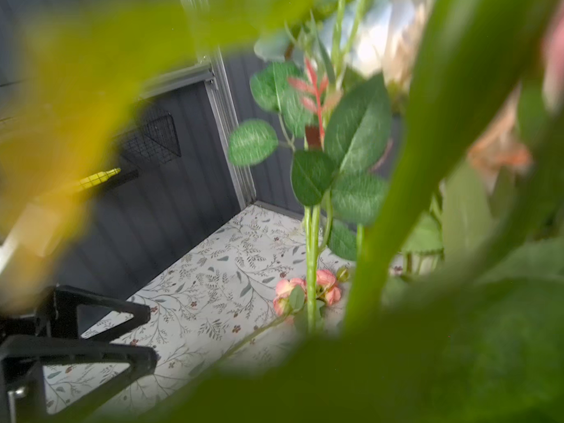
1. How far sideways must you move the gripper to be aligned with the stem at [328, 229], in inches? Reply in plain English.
To line the gripper up with the stem at [328, 229], it needs to move 0.6 inches right.
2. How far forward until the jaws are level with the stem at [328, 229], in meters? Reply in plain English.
The approach depth from the fingertips to the stem at [328, 229] is about 0.100 meters.
